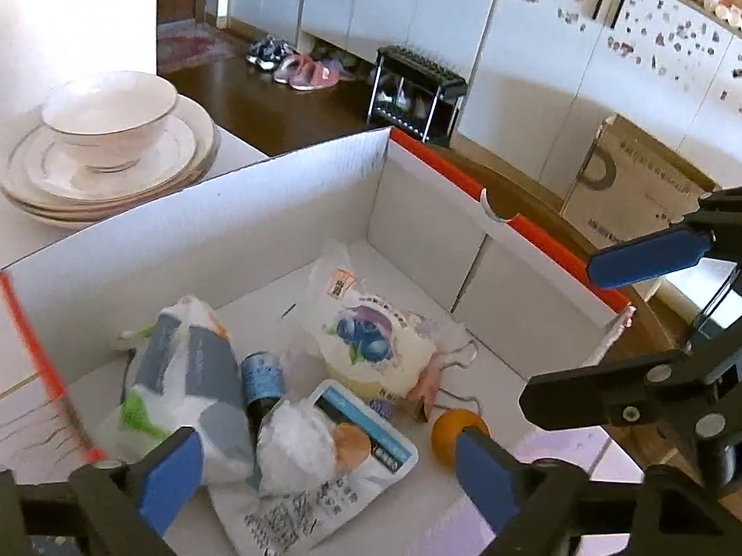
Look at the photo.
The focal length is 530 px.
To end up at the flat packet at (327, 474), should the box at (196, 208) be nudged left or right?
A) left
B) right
B
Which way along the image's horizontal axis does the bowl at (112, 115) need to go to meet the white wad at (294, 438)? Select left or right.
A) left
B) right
B
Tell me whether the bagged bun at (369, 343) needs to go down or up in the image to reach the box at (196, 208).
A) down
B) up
B
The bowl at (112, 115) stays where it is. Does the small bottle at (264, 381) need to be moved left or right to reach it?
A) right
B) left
B
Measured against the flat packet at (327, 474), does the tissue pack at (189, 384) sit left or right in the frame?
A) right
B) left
B
